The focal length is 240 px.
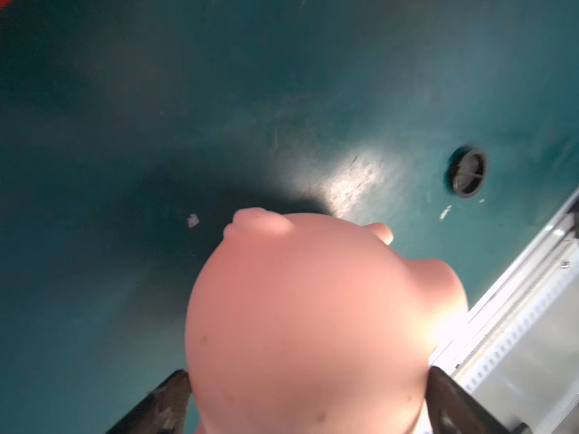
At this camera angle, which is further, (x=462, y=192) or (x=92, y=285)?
(x=462, y=192)

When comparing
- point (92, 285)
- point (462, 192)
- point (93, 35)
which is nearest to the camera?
point (93, 35)

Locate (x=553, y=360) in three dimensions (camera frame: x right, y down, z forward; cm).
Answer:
(42.9, 21.7, 35.6)

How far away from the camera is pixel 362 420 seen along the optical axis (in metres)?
0.07

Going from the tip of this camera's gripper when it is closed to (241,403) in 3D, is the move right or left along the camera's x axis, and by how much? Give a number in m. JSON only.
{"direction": "left", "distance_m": 0.022}

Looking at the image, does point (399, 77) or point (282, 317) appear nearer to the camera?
point (282, 317)

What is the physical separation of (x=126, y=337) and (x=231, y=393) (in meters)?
0.10

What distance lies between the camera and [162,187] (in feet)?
0.40

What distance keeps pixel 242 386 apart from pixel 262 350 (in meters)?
0.01

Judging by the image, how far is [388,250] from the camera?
3.65 inches

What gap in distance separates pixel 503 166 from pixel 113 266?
0.29 metres

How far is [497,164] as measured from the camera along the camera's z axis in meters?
0.19

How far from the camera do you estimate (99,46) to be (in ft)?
0.34

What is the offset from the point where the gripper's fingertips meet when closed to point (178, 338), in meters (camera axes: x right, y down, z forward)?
(-0.073, 0.015, 0.056)

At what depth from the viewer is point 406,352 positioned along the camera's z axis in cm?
7.7

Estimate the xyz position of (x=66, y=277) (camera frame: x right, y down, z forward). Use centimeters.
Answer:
(-10.5, 2.7, 12.2)

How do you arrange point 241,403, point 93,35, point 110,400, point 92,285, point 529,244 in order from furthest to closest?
point 529,244
point 110,400
point 92,285
point 93,35
point 241,403

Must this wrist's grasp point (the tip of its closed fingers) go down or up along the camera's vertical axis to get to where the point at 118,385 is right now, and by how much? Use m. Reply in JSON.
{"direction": "down", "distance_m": 0.039}

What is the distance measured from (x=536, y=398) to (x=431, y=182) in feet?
1.62

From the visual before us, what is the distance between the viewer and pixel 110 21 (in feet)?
0.33

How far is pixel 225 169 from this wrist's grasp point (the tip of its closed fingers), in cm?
9.3

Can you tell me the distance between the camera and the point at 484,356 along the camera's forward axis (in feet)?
0.94

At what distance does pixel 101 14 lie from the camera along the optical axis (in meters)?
0.10

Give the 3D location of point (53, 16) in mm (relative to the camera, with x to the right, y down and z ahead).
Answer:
(-85, -68, 96)

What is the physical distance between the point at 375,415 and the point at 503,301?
29.8 cm

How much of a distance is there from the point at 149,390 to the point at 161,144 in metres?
0.14
